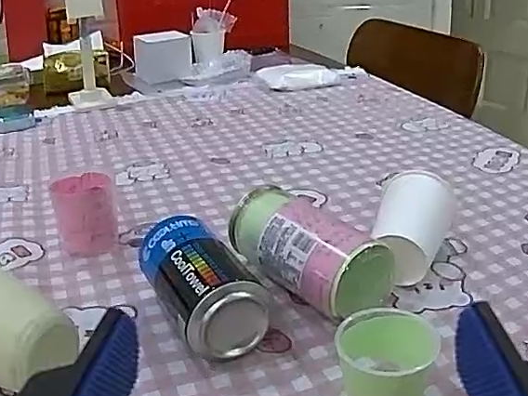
(1) Suppose the light green cup at x=389, y=349 is pushed on its left side, camera view. Does it slide toward the pink cup at x=80, y=198?
Solution: no
(2) Should the camera pan left to bring the pink cup at x=80, y=198 to the centre of the shot?
Solution: yes
(3) Working up from the photo's lower edge, would the white paper cup at x=415, y=215 be met sooner than the light green cup at x=389, y=349?
Solution: no
